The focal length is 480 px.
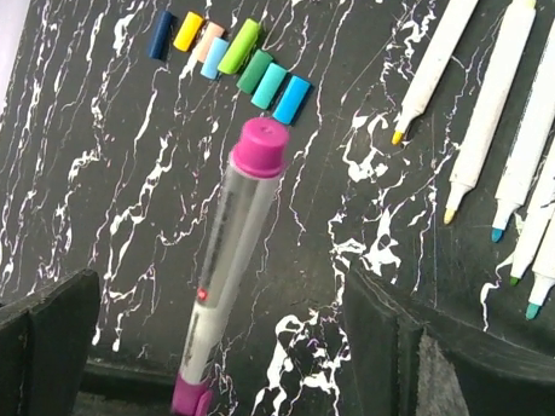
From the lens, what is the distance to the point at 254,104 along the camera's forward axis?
0.34 metres

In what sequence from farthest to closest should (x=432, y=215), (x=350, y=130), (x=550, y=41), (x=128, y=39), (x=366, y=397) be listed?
(x=128, y=39) > (x=350, y=130) > (x=432, y=215) > (x=550, y=41) > (x=366, y=397)

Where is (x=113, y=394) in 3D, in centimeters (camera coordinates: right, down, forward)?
(-6.0, 6.8, 16.7)

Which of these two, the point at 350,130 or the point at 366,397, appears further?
the point at 350,130

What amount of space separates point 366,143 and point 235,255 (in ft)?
0.62

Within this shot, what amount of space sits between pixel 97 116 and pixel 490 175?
1.258 feet

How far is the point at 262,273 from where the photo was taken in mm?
320

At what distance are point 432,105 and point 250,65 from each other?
133mm

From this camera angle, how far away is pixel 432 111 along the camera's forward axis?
10.32 inches

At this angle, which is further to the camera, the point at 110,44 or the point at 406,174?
the point at 110,44

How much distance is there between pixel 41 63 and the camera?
581 mm

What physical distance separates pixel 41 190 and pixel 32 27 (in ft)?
0.77

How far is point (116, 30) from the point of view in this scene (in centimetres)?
47.6

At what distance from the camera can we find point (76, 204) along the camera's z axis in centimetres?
48.6

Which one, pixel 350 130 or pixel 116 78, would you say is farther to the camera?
pixel 116 78

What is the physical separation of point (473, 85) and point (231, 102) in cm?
17.4

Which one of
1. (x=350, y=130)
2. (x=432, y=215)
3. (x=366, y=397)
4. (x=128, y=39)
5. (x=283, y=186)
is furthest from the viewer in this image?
(x=128, y=39)

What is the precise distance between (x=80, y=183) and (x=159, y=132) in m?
0.13

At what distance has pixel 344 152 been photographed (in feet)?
0.96

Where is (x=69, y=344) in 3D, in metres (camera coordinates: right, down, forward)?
(-0.049, 0.032, 0.107)

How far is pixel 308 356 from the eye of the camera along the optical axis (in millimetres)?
290

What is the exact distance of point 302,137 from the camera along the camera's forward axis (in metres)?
0.31

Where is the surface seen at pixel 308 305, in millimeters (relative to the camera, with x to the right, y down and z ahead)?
(19, 60, 295)
